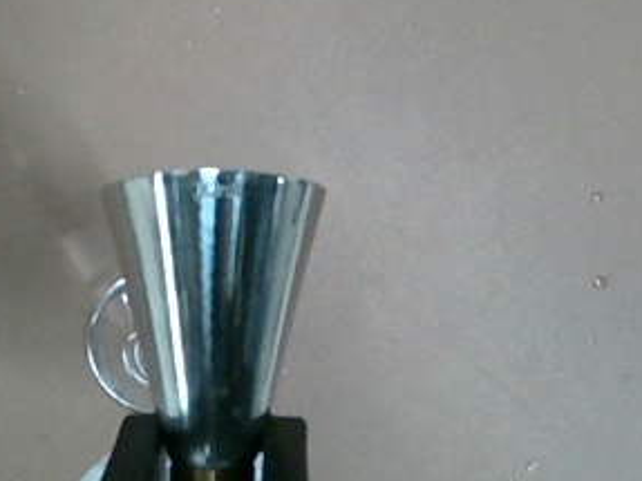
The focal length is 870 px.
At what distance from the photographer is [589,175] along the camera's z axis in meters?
0.372

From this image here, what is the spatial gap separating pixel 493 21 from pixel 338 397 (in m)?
0.172

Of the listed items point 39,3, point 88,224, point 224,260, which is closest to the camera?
point 224,260

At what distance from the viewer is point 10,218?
334 mm

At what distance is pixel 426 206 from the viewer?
36.4 centimetres

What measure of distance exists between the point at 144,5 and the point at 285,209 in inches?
7.76

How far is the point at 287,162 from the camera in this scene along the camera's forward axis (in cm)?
34.6

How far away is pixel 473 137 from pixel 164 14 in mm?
134

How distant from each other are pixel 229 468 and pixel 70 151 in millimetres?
210

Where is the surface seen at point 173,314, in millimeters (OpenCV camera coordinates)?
(-25, 12, 145)

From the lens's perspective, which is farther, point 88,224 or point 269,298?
point 88,224

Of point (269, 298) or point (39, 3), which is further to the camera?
point (39, 3)

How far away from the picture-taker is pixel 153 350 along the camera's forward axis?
150mm

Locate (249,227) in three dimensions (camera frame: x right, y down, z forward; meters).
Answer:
(-0.012, -0.002, 0.143)

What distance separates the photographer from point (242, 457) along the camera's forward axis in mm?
150

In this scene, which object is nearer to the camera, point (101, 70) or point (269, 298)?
point (269, 298)

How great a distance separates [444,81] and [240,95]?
0.082 m

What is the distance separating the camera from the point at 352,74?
1.111 feet

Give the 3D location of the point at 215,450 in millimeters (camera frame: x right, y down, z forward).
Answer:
(-18, 35, 148)

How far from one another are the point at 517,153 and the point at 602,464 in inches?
6.40

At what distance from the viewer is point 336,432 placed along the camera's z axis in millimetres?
394

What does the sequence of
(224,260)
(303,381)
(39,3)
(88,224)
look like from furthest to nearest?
(303,381), (88,224), (39,3), (224,260)

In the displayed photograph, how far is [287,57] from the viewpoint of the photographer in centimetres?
33.2
